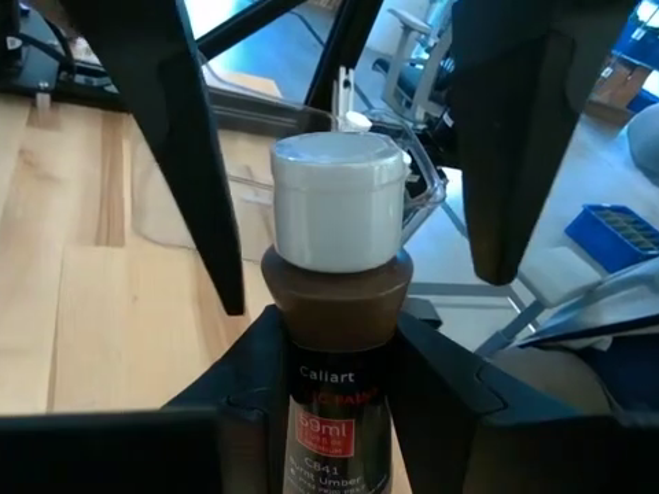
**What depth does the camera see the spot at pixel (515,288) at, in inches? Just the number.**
85.0

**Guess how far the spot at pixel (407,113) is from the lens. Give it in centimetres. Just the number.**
207.3

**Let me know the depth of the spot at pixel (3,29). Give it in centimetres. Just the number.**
40.4

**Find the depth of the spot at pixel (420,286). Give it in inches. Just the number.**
74.3

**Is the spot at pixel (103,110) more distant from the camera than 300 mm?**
yes

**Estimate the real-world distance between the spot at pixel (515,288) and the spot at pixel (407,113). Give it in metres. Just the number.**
0.971

